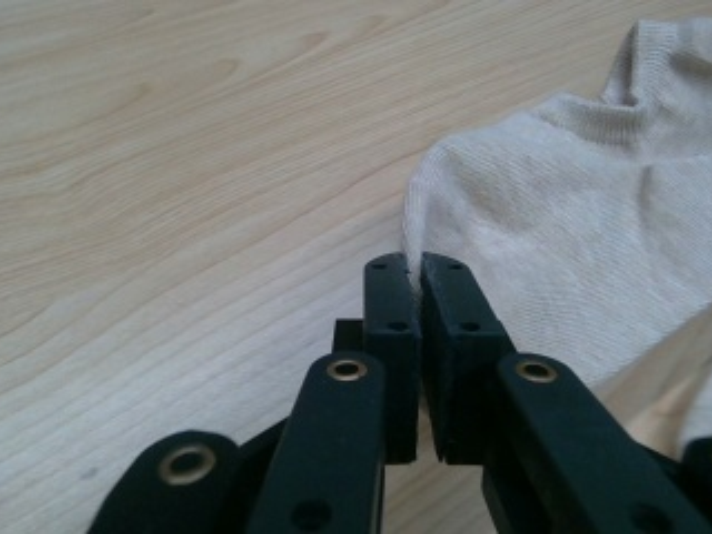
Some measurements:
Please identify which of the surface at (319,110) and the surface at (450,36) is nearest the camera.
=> The surface at (319,110).
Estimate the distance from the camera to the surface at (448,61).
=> 240mm.
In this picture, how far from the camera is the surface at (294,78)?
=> 226mm.
